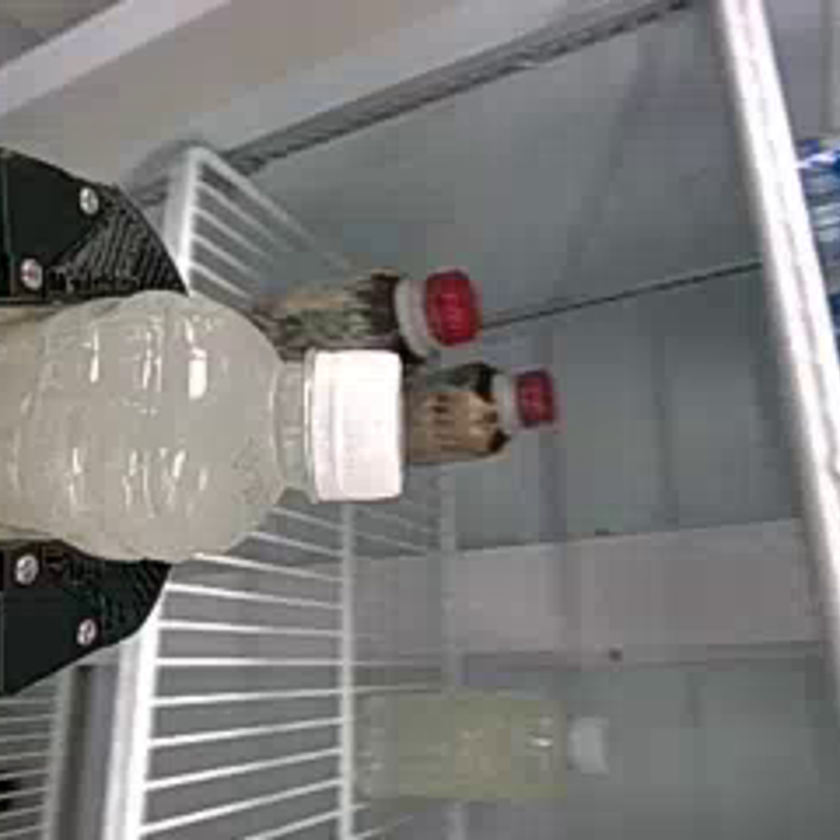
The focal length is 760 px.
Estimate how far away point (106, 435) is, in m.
0.14
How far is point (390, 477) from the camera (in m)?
0.15
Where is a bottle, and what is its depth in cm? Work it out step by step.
Pixel: (106, 425)
Edges: (98, 302), (98, 554)
Apparent size = 554 - 302 = 252 px
Real size ≈ 4.6 cm
Depth = focal length × real size / apparent size = 760 × 4.6 / 252 = 13.9 cm
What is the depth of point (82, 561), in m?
0.15
